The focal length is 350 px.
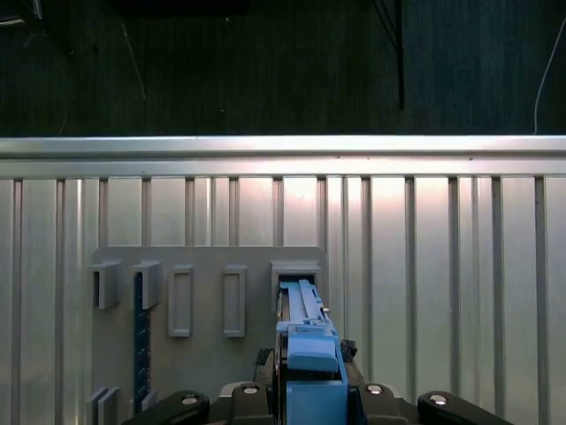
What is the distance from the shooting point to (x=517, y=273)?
0.31 meters

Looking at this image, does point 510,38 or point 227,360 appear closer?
point 227,360

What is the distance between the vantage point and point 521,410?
31.1 centimetres

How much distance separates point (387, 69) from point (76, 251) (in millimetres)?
1103

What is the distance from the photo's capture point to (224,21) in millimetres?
1138

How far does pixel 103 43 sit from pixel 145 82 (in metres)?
0.20

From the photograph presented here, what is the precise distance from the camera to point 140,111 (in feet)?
3.73

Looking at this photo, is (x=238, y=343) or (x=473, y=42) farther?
(x=473, y=42)

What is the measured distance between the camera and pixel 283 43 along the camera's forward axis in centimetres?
113.6

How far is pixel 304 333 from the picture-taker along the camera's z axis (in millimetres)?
135

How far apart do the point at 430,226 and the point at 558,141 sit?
0.462ft

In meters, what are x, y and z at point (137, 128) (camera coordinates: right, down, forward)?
(-0.475, -0.286, 1.134)

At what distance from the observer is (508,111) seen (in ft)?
3.74

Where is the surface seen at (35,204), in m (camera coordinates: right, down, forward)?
(-0.224, -0.011, 0.314)

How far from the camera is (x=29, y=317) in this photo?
0.31m

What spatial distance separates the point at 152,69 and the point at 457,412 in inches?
49.76

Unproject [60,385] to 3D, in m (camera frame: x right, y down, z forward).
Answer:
(-0.200, 0.152, 0.311)

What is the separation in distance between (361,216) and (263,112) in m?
0.89

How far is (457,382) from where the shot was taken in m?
0.31

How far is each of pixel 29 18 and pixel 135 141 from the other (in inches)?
39.03

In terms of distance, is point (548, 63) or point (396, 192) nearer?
point (396, 192)
